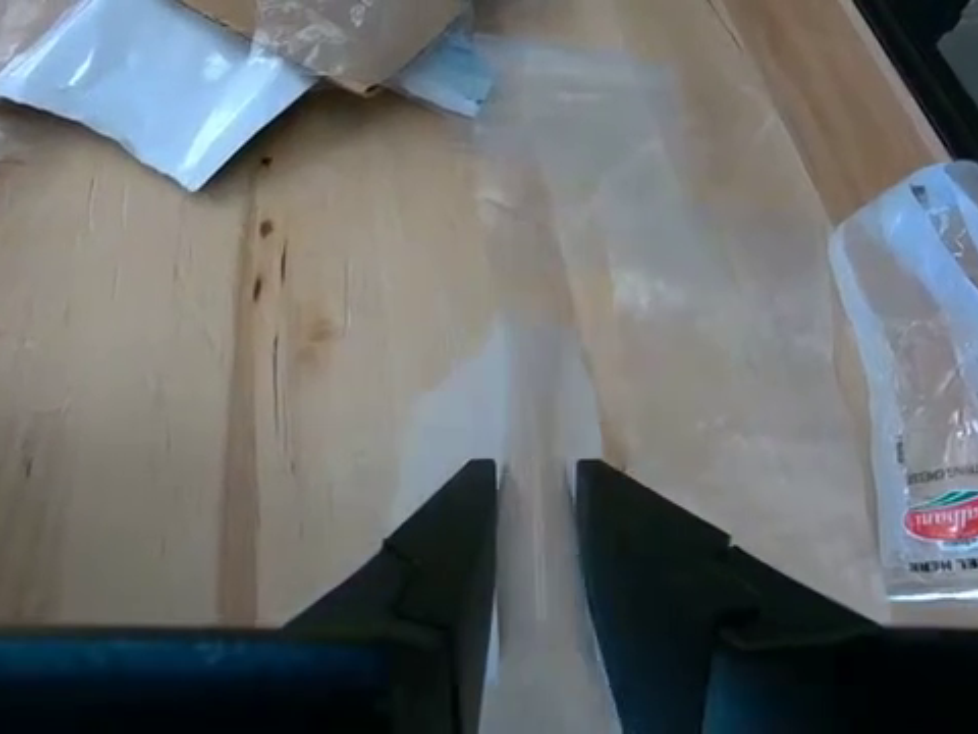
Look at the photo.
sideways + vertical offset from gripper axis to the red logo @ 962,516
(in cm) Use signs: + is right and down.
(10.1, 2.6)

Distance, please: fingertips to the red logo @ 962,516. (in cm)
10.9

